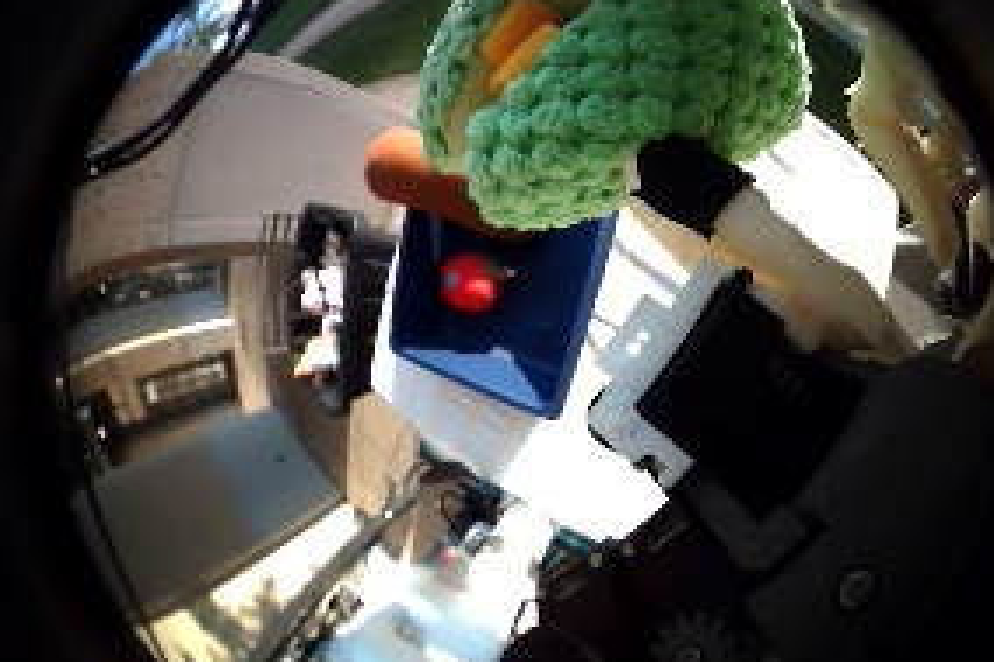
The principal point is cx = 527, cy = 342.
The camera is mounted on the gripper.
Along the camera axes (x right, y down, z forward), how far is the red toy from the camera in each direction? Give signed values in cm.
(-6.5, -6.5, 29.6)
